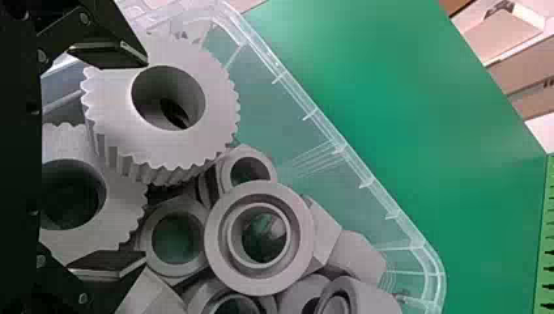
Pixel (x=473, y=182) has a depth from the camera of 0.673 metres.
From where the picture was taken, pixel (x=455, y=238) is about 0.579 metres away.
Of pixel (x=447, y=162) and pixel (x=409, y=196), the one farther from the camera is pixel (x=447, y=162).
From the camera's viewpoint, the farther of pixel (x=482, y=152) and pixel (x=280, y=288) is pixel (x=482, y=152).
A string stretched from pixel (x=473, y=182) to pixel (x=455, y=238) would measure 0.177 metres.
From the lens, pixel (x=474, y=106) is about 0.792 metres away.
